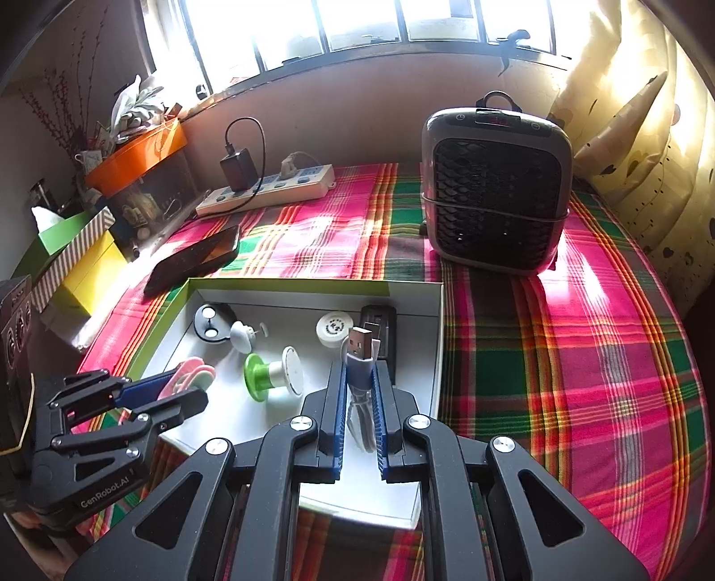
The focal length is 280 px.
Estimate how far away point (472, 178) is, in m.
0.167
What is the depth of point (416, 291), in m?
0.184
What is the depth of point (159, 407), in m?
0.120
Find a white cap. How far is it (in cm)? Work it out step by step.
Position in the image: (334, 325)
Edges: (323, 345), (342, 311)
Size in the image = sqrt((342 - 323)^2 + (345 - 311)^2) = 39 px
True size: about 2.8 cm
Distance from the camera = focal length * true size / size in the image = 280 * 2.8 / 39 = 20.1 cm
